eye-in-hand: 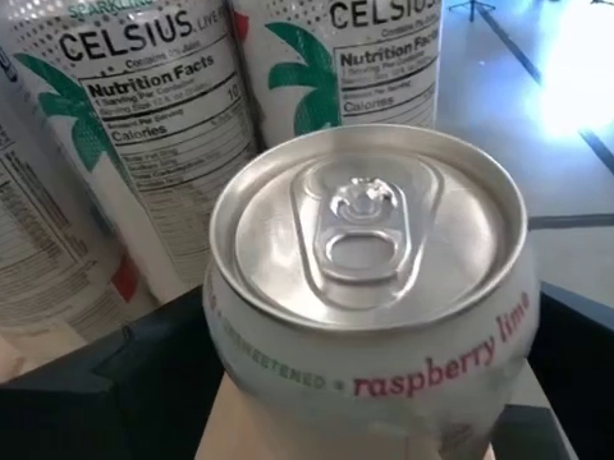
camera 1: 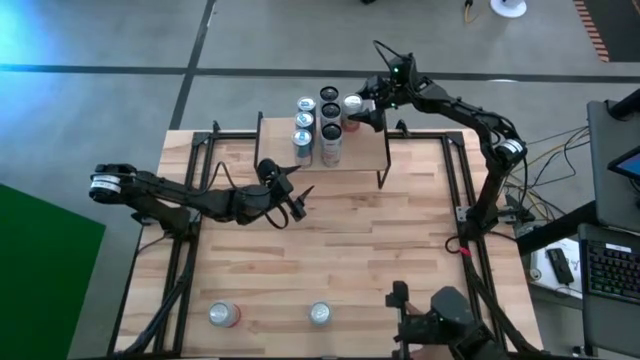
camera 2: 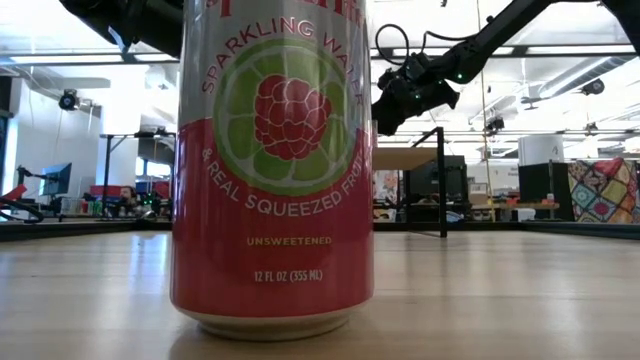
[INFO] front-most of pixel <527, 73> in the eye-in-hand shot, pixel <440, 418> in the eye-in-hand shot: pixel <440, 418> in the eye-in-hand shot
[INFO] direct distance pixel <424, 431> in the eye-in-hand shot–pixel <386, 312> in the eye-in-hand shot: 2 cm
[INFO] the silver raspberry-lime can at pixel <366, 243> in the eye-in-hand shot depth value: 7 cm
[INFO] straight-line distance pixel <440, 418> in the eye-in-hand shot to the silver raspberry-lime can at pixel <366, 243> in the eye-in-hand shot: 3 cm
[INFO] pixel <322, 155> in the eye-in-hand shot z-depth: 9 cm
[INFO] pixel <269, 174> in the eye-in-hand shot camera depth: 9 cm
